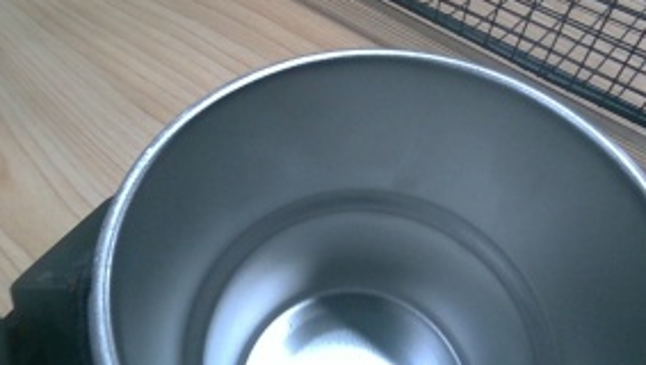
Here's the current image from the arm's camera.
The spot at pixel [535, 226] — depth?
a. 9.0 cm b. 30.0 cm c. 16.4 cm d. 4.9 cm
a.

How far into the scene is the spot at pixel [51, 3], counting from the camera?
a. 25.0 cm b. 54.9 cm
a.

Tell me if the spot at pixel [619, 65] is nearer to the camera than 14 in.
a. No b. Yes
b.

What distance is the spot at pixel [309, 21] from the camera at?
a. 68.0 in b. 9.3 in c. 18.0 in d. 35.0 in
b.

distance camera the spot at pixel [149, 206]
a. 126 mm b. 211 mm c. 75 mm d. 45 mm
c.

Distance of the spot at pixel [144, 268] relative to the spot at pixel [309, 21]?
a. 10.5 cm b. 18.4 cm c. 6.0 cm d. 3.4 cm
b.

